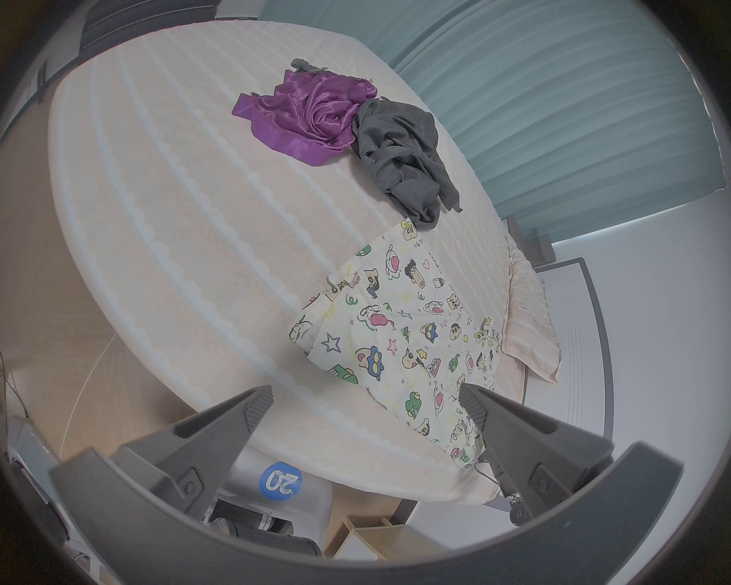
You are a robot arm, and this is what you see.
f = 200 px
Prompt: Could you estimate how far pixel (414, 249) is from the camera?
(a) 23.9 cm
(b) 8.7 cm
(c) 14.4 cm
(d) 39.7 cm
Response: d

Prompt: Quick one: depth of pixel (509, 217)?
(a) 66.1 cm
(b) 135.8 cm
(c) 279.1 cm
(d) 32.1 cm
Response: b

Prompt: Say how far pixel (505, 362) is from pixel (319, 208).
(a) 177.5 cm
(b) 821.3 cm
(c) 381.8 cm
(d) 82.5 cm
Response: d

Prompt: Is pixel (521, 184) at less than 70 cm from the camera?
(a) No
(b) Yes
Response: a

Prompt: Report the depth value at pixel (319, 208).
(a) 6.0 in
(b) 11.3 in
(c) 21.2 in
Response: b

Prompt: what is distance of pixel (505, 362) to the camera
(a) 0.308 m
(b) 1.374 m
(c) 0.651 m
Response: c

